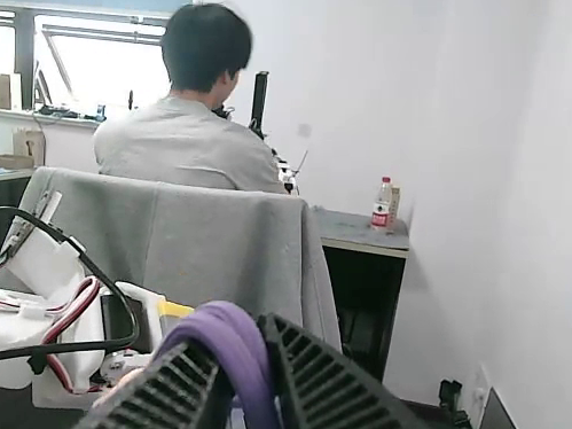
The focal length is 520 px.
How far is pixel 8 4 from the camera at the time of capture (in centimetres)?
233.5

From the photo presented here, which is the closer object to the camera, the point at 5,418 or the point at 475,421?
the point at 5,418

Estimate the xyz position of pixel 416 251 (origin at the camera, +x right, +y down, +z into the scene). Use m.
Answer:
(0.474, 0.136, 1.880)

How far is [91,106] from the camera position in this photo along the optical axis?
2.359 meters

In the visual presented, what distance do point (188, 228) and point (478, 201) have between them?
1256 mm

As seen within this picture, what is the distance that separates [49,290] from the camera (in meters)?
0.284

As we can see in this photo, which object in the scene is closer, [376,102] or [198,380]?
[198,380]

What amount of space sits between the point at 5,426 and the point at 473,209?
1592 millimetres

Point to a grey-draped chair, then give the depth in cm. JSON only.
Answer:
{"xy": [186, 248], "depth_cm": 84.9}

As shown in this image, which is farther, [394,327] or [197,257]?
[394,327]

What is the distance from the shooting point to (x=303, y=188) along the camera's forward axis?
7.190 ft

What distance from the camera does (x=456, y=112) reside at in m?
1.814

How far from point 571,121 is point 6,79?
2.225 metres

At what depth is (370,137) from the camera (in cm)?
207.5

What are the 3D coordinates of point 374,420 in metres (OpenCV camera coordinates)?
(0.015, 0.036, 0.090)

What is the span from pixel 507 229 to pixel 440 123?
44.6 centimetres

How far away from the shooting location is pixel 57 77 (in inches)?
92.90

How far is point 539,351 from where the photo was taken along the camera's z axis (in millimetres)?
1218
